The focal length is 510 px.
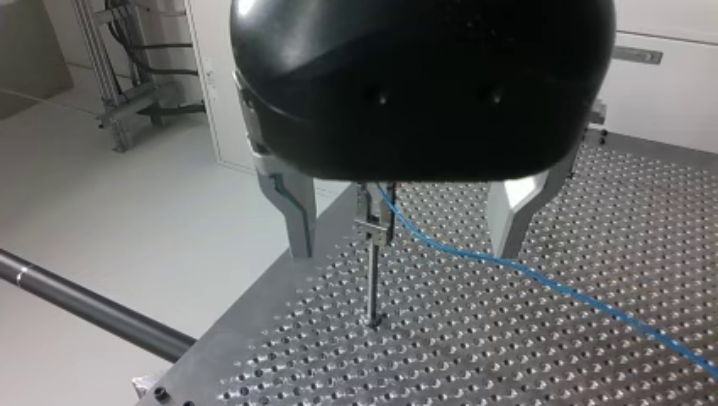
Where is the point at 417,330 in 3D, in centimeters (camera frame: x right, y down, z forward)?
(5.1, 11.0, 48.8)

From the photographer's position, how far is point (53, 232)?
1.71 m

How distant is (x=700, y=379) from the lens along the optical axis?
1.459 feet

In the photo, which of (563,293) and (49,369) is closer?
(563,293)

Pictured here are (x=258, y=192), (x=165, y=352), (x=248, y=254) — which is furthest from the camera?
(x=258, y=192)

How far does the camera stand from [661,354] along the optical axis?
466mm

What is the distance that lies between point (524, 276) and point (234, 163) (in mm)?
1614

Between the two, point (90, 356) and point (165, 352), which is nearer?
point (165, 352)

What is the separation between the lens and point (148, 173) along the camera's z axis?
1997 mm

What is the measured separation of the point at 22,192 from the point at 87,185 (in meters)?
0.22

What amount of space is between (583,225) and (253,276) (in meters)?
1.12

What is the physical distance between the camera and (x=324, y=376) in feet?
1.46

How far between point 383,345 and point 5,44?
2.53 metres

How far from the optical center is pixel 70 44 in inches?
94.96

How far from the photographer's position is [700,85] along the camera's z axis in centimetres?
111.2

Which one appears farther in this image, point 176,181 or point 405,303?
point 176,181

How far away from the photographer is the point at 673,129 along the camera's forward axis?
118.2 centimetres

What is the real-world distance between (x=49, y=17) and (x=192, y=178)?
1.17 metres

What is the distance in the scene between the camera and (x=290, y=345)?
473mm

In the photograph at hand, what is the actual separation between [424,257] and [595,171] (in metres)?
0.31

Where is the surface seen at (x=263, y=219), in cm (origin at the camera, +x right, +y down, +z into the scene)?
(-34.5, 1.6, 177.2)

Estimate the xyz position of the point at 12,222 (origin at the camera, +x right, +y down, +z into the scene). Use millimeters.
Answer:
(-1192, 27, 1755)

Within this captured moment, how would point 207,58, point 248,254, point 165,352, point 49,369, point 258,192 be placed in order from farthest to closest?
point 258,192
point 207,58
point 248,254
point 49,369
point 165,352
